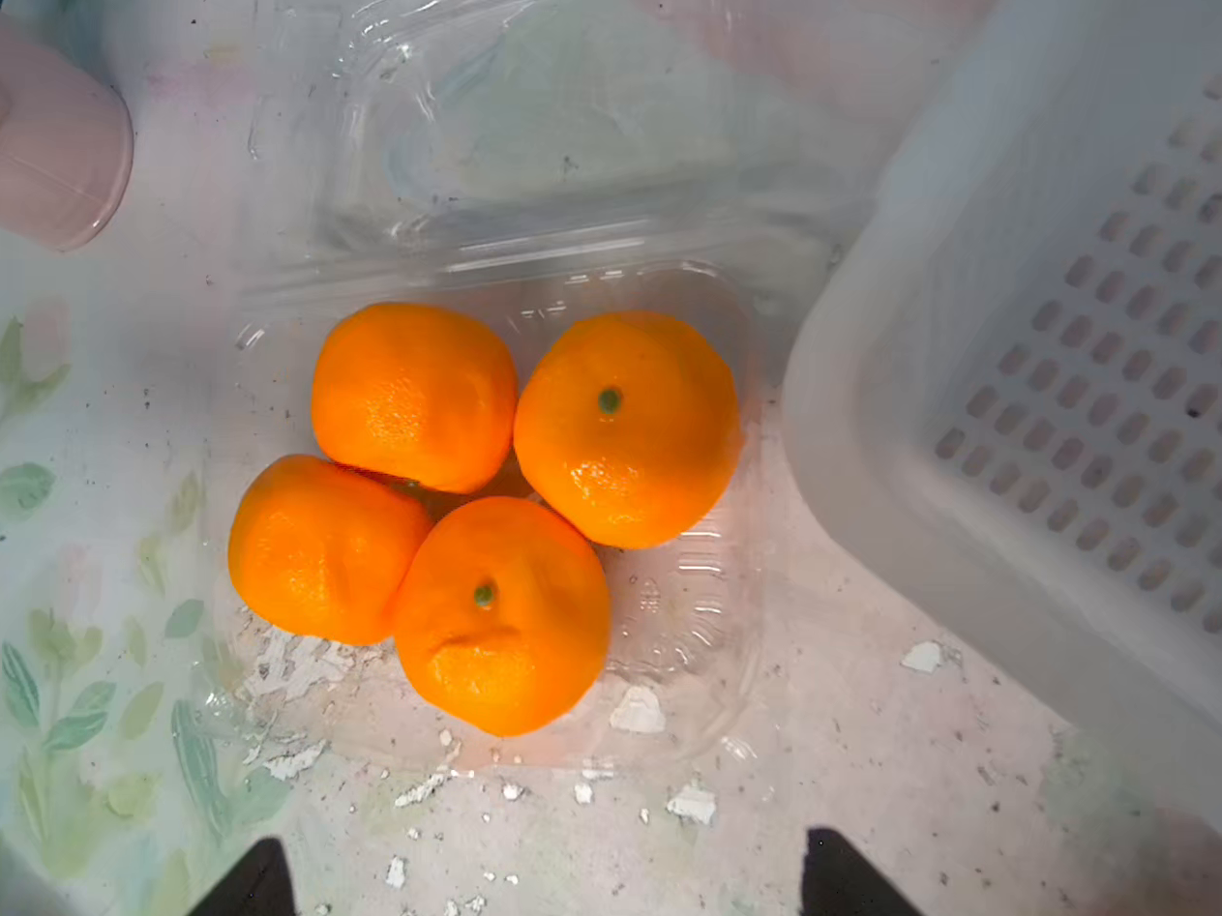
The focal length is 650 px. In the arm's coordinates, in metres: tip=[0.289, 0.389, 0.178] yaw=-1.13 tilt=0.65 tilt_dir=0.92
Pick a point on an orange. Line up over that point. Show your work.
Orange: pixel (504, 599)
Where the gripper would land: (676, 672)
Error right in the image ≈ -0.045 m
Error up in the image ≈ 0.028 m
Image right, in the arm's axes = (cos(yaw), sin(yaw)) = (cos(-1.13), sin(-1.13)) = (0.427, -0.904)
Image up, in the arm's axes = (-sin(yaw), cos(yaw)) = (0.904, 0.427)
Move = error right × image right + error up × image up = -0.045 × (0.427, -0.904) + 0.028 × (0.904, 0.427) = (0.006, 0.053) m
New position = tip + move = (0.289, 0.389) + (0.006, 0.053) = (0.295, 0.442) m
Length of the move = √(0.006² + 0.053²) = 0.053 m
Lined up before the move (within 0.02 m)? 0.053 ≥ 0.02, so no
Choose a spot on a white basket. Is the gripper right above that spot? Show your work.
White basket: pixel (1117, 385)
Where the gripper would land: (676, 672)
Error right in the image ≈ 0.144 m
Error up in the image ≈ 0.094 m
Image right, in the arm's axes = (cos(yaw), sin(yaw)) = (cos(-1.13), sin(-1.13)) = (0.427, -0.904)
Image up, in the arm's axes = (-sin(yaw), cos(yaw)) = (0.904, 0.427)
Move = error right × image right + error up × image up = 0.144 × (0.427, -0.904) + 0.094 × (0.904, 0.427) = (0.146, -0.090) m
New position = tip + move = (0.289, 0.389) + (0.146, -0.090) = (0.435, 0.299) m
Length of the move = √(0.146² + (-0.090)²) = 0.172 m
Lined up (within 0.02 m)? 0.172 ≥ 0.02, so no
